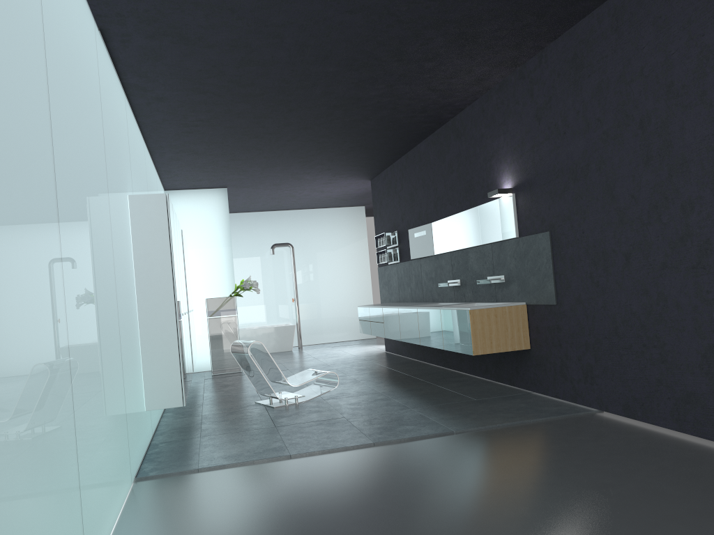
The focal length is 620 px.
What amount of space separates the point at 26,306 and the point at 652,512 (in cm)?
344

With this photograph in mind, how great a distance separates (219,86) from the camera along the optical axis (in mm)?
6847

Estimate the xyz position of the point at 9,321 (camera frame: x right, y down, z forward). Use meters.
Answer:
(-1.29, 0.15, 2.29)

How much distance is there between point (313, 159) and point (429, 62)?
4565 mm

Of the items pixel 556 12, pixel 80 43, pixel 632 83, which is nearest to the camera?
pixel 80 43

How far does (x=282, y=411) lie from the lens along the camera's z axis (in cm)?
756

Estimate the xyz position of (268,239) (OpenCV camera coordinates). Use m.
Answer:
(-2.41, -1.12, 16.92)

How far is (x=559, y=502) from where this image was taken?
151 inches

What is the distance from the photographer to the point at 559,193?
6.50 meters

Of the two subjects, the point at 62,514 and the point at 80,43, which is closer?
the point at 62,514

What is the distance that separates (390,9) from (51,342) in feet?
13.1

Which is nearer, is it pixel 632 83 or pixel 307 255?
pixel 632 83

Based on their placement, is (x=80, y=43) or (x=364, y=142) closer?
(x=80, y=43)

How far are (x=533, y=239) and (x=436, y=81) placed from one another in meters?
2.19

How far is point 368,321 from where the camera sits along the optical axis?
38.8 feet

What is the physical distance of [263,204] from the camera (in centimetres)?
1573

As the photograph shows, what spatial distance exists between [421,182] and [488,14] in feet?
16.3

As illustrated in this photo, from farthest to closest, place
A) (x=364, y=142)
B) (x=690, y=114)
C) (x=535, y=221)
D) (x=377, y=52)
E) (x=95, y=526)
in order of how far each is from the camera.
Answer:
1. (x=364, y=142)
2. (x=535, y=221)
3. (x=377, y=52)
4. (x=690, y=114)
5. (x=95, y=526)

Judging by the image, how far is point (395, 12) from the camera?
5.40m

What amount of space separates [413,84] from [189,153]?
162 inches

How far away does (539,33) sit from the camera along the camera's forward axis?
6130 millimetres

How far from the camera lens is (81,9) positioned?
176 inches

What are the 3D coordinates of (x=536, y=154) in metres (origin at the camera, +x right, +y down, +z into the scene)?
(2.00, -1.40, 6.88)
